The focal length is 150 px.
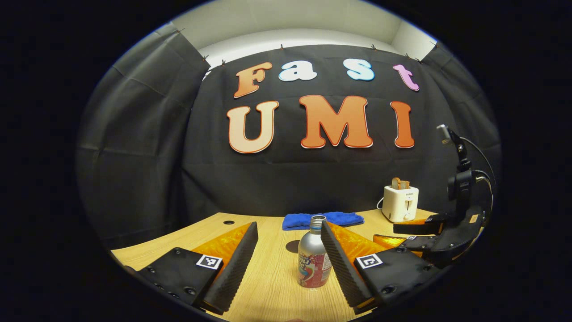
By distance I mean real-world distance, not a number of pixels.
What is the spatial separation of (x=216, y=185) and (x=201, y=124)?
46.6 cm

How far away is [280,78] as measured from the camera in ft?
2.56

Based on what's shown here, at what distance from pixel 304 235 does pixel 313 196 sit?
1.529 feet

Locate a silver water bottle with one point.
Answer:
(313, 266)

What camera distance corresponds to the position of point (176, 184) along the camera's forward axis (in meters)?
0.67

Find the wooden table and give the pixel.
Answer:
(268, 285)

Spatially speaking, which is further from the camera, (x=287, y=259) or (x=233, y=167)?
(x=233, y=167)

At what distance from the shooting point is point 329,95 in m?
0.68

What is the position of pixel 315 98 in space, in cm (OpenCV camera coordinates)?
(16.2, -39.6, 68.8)

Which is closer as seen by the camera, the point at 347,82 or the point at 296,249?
the point at 296,249

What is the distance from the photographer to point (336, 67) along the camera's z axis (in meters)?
0.70

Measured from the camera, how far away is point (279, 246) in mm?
393

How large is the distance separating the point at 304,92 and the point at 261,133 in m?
0.36

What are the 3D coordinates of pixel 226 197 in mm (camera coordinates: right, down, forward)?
(-332, 214, 733)

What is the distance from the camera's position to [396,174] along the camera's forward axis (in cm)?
61.8

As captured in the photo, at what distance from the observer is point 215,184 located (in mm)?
740

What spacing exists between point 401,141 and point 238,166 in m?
0.92

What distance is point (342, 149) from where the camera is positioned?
2.170ft

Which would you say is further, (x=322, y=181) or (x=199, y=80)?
(x=199, y=80)

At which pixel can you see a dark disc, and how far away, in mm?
(292, 246), 391 mm
